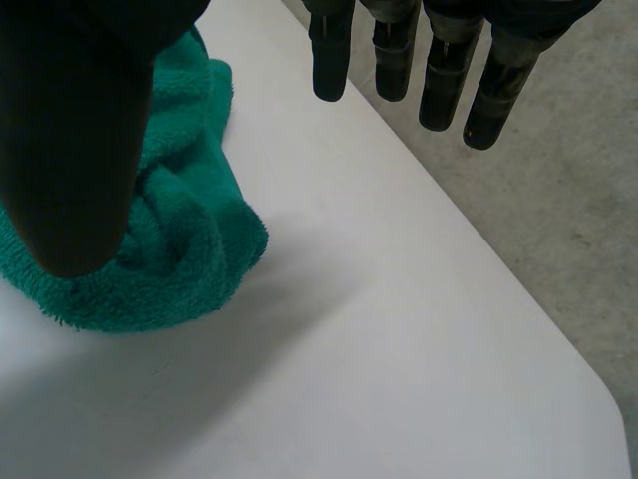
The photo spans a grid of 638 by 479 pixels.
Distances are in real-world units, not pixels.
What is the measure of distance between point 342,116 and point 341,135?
0.189ft

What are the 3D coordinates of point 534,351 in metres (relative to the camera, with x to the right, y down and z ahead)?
(0.291, 0.153, 0.518)

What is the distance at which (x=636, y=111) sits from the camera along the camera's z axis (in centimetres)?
50.0

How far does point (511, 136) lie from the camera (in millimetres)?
583

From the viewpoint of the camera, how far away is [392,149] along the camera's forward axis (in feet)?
2.00

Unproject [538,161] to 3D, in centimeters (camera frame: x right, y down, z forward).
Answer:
(32.8, -11.0, 57.3)

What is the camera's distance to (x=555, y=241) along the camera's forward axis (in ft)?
1.93

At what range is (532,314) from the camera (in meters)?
0.58

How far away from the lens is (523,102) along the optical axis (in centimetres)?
56.4

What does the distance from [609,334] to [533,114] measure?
1.135 feet

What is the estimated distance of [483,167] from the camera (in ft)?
2.02

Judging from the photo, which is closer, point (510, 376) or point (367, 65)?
point (510, 376)

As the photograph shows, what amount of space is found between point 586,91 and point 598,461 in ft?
1.53

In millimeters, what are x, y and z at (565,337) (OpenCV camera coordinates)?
(390, 158, 606)

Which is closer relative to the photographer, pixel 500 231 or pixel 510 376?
pixel 510 376

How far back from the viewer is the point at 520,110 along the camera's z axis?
568 mm

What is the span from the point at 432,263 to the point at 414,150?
26.4cm

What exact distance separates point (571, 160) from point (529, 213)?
0.09 m

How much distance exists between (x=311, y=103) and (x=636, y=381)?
624 millimetres

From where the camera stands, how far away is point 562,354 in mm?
564
